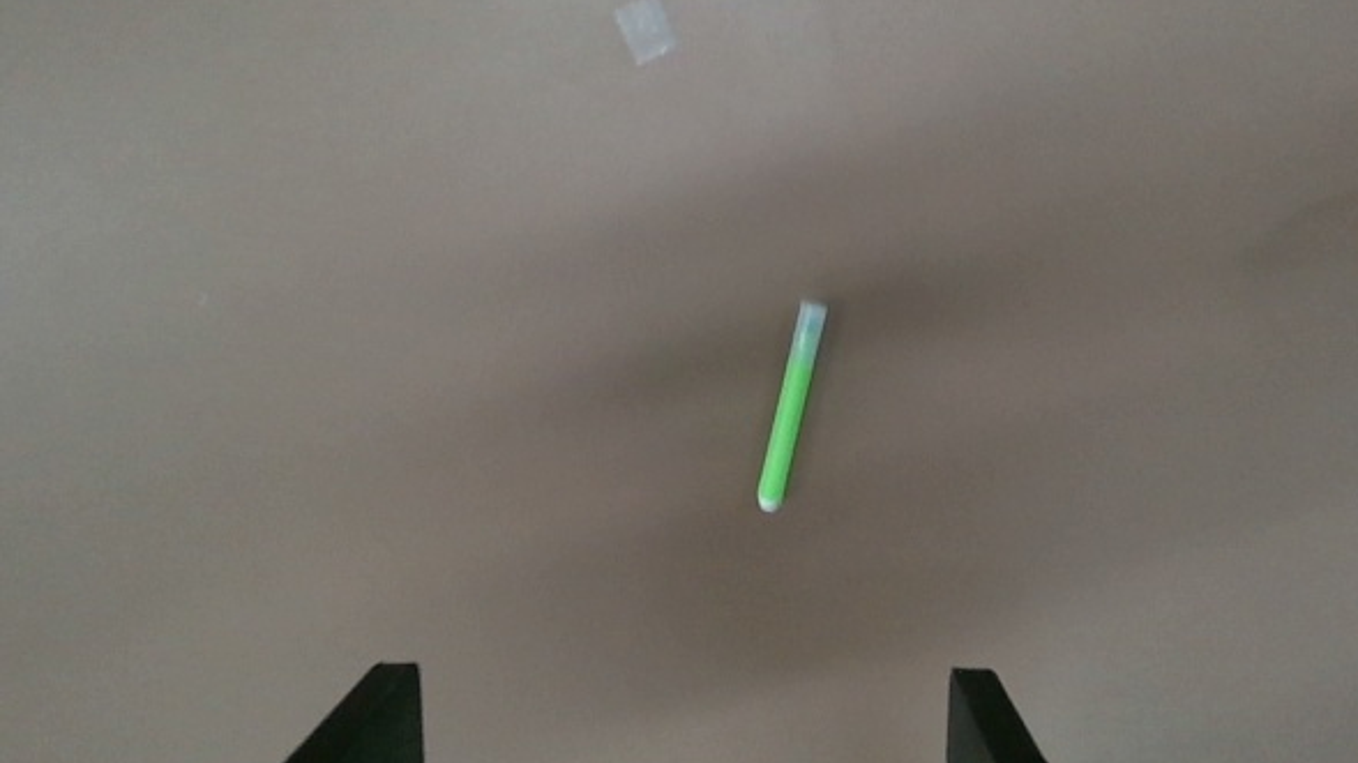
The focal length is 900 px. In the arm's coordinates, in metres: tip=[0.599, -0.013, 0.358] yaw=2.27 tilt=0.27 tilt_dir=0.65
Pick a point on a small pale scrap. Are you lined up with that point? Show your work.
Small pale scrap: pixel (642, 19)
Where the gripper would land: (733, 237)
Gap right in the picture ≈ -0.045 m
Gap up in the picture ≈ 0.117 m
Picture right, in the arm's axes = (cos(yaw), sin(yaw)) = (cos(2.27), sin(2.27)) = (-0.644, 0.765)
Picture up, in the arm's axes = (-sin(yaw), cos(yaw)) = (-0.765, -0.644)
Move = gap right × picture right + gap up × picture up = -0.045 × (-0.644, 0.765) + 0.117 × (-0.765, -0.644) = (-0.061, -0.110) m
New position = tip + move = (0.599, -0.013) + (-0.061, -0.110) = (0.538, -0.123) m
Length of the move = √((-0.061)² + (-0.110)²) = 0.126 m
Lined up (within 0.02 m)? 0.126 ≥ 0.02, so no
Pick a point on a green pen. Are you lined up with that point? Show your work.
Green pen: pixel (812, 312)
Where the gripper would land: (733, 237)
Gap right in the picture ≈ 0.045 m
Gap up in the picture ≈ -0.043 m
Picture right, in the arm's axes = (cos(yaw), sin(yaw)) = (cos(2.27), sin(2.27)) = (-0.644, 0.765)
Picture up, in the arm's axes = (-sin(yaw), cos(yaw)) = (-0.765, -0.644)
Move = gap right × picture right + gap up × picture up = 0.045 × (-0.644, 0.765) + (-0.043) × (-0.765, -0.644) = (0.004, 0.062) m
New position = tip + move = (0.599, -0.013) + (0.004, 0.062) = (0.603, 0.049) m
Length of the move = √(0.004² + 0.062²) = 0.062 m
Lined up (within 0.02 m)? 0.062 ≥ 0.02, so no
